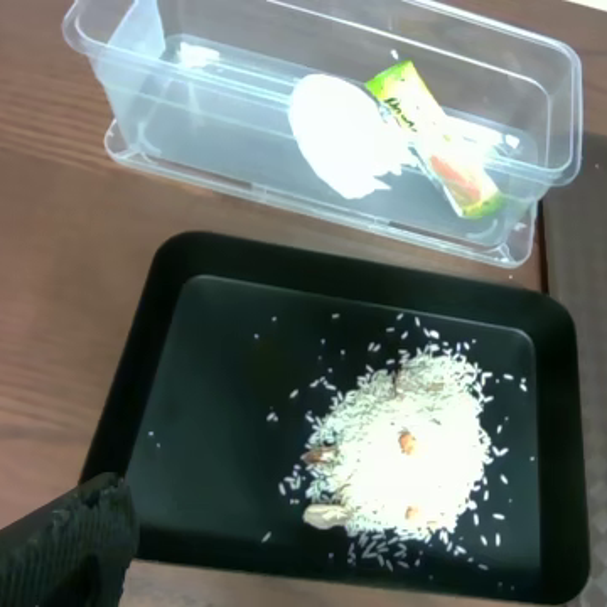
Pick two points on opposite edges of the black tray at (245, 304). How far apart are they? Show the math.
True size ≈ 27.6 cm
Opposite edges: (111, 389), (580, 444)
Size in pixels = √((580 - 111)² + (444 - 389)²) = 472 px
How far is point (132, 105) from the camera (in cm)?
35.6
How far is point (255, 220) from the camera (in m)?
0.399
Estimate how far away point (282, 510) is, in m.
0.314
